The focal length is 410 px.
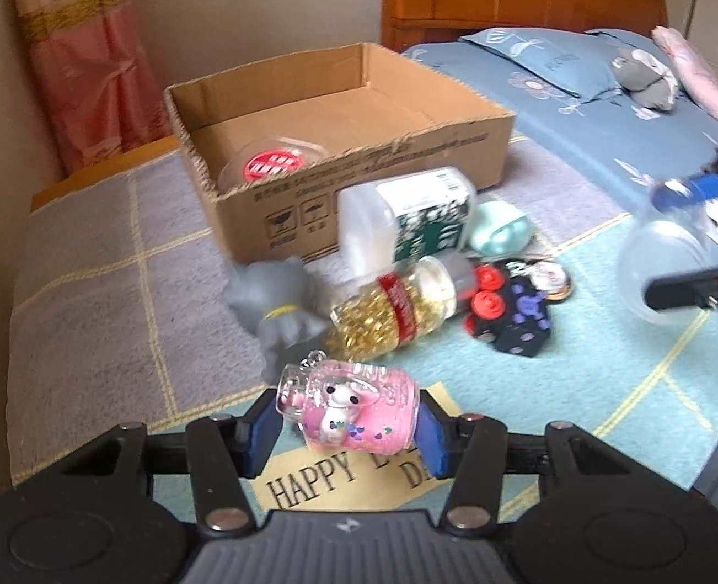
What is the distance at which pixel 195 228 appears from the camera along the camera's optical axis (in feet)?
1.056

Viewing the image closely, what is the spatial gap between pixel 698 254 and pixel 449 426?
14.6 centimetres

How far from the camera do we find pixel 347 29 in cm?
108.8

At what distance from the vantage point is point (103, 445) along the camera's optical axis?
77mm

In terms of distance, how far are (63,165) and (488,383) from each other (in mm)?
919

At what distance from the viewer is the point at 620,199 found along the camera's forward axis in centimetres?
60.4

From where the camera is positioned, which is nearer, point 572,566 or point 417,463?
point 572,566

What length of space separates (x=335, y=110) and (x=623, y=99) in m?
0.955

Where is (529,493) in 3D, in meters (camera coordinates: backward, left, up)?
(-0.189, -0.093, -0.108)

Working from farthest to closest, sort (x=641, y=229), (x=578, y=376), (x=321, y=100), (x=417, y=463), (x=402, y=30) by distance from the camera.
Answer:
(x=402, y=30) → (x=321, y=100) → (x=578, y=376) → (x=417, y=463) → (x=641, y=229)

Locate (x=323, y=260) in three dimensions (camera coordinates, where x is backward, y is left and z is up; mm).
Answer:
(-297, 25, 23)

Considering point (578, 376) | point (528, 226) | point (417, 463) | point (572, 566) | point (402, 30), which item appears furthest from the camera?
point (402, 30)

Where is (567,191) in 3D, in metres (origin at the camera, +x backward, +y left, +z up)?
(-0.372, -0.212, 0.103)

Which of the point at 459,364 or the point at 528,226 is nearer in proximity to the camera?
the point at 459,364

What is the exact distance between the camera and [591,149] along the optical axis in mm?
669

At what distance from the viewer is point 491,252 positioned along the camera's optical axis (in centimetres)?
29.7

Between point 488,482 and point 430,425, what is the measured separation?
0.048 metres

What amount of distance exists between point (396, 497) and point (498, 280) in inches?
5.64

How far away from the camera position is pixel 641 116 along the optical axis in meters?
0.827

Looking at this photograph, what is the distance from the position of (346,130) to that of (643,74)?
0.995 m

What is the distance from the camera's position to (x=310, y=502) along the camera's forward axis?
0.621 feet

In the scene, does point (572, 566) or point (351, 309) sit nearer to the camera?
point (572, 566)

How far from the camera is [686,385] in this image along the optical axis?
226mm
